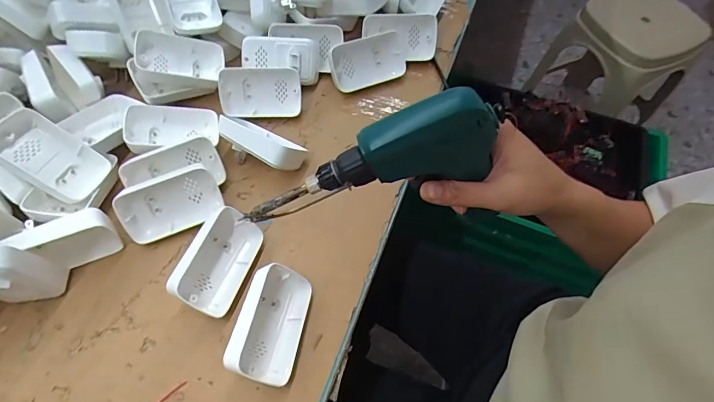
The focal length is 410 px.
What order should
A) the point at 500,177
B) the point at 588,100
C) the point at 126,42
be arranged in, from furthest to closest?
the point at 588,100 > the point at 126,42 > the point at 500,177

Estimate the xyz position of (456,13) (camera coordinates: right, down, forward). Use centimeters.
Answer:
(15.4, -28.9, 63.9)

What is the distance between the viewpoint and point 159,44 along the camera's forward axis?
0.49 meters

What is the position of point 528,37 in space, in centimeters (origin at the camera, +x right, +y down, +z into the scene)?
(74.2, -70.8, 179.5)

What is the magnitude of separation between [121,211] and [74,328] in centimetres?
11.6

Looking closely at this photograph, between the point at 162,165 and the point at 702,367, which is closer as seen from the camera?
the point at 702,367

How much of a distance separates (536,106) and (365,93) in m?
0.72

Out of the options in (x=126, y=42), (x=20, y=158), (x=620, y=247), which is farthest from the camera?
(x=126, y=42)

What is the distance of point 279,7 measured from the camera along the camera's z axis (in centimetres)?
51.6

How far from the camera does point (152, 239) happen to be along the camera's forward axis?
419 millimetres

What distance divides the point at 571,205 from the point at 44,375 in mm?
476

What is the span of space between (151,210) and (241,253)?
10.7 cm

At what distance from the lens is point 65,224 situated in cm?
38.4

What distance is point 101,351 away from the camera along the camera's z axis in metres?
0.38

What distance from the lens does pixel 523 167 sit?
1.050 feet

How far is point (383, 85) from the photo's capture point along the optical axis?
0.53 metres

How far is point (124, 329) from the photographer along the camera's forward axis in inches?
15.24

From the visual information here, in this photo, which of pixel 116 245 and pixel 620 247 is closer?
pixel 620 247

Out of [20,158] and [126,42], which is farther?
[126,42]

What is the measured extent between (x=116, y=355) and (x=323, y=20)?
17.47 inches

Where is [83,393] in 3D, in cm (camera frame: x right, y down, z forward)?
(-23.8, 16.8, 36.0)

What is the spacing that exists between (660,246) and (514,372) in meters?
0.18

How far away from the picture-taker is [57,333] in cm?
38.4
